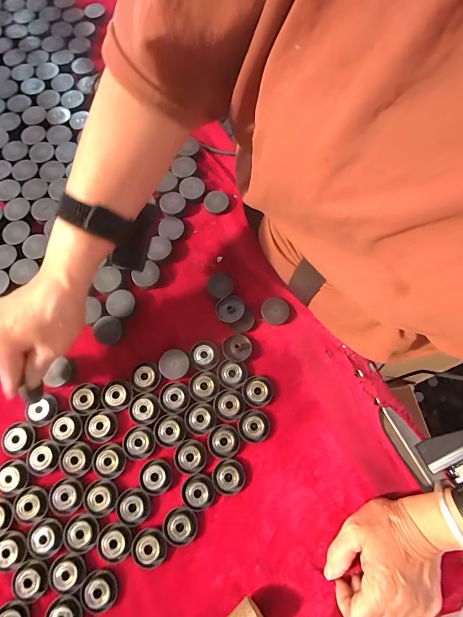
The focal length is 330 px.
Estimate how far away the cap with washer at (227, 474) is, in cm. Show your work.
Opposite edges: (229, 459), (229, 495)
Real span ≈ 3.7 cm
Span in the image = 495 − 459 = 36 px
Distance from the camera = focal length × real span ÷ span in the image = 330 × 3.7 ÷ 36 = 33.9 cm
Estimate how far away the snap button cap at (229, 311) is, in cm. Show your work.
Opposite edges: (217, 316), (244, 303)
Real span ≈ 3.5 cm
Span in the image = √((244 − 217)² + (316 − 303)²) = 30 px
Distance from the camera = focal length × real span ÷ span in the image = 330 × 3.5 ÷ 30 = 38.5 cm
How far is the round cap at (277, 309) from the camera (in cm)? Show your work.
Opposite edges: (260, 311), (291, 311)
Real span ≈ 3.6 cm
Span in the image = 291 − 260 = 31 px
Distance from the camera = focal length × real span ÷ span in the image = 330 × 3.6 ÷ 31 = 38.3 cm
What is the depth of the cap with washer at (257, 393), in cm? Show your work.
Opposite edges: (241, 391), (273, 391)
Real span ≈ 3.6 cm
Span in the image = 273 − 241 = 32 px
Distance from the camera = focal length × real span ÷ span in the image = 330 × 3.6 ÷ 32 = 37.1 cm
